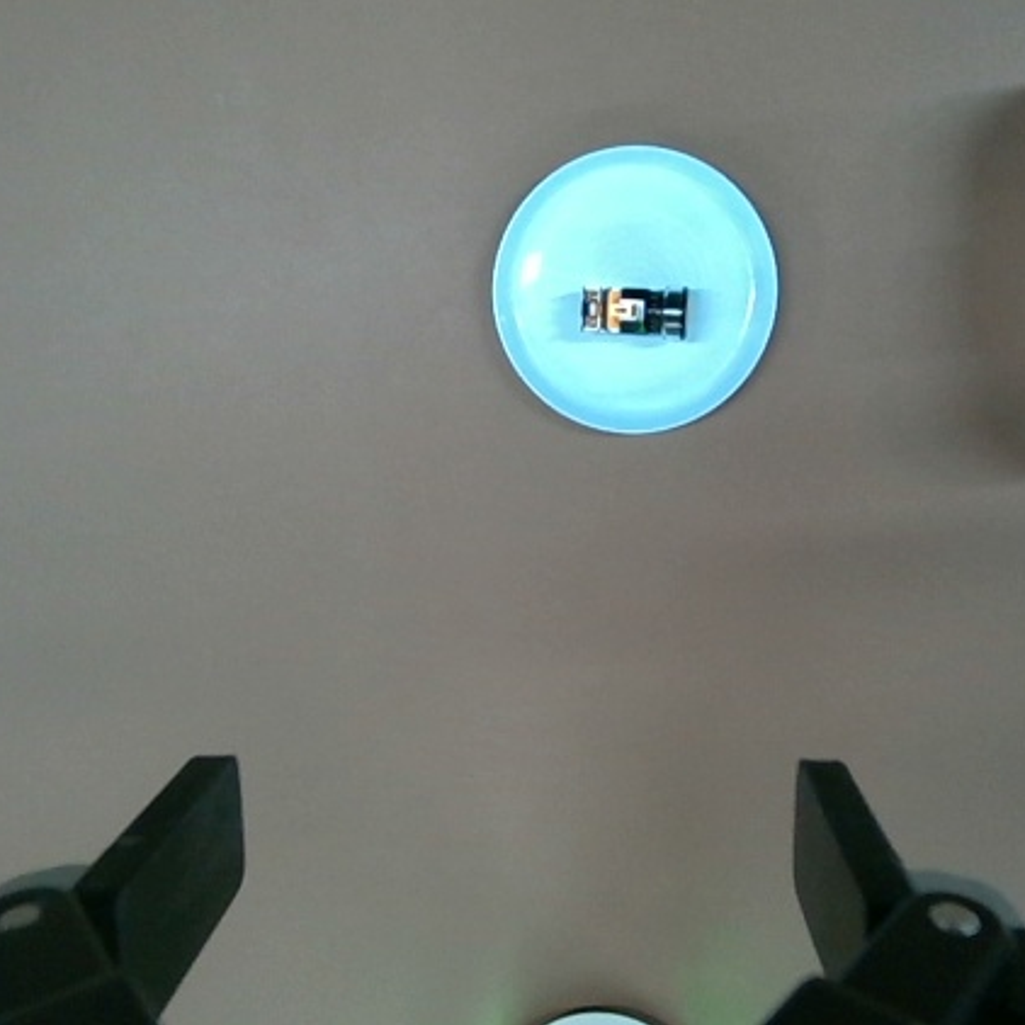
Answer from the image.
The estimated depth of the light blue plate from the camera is 62.2 centimetres.
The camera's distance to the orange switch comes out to 60.2 centimetres.
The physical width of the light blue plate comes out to 18.7 centimetres.
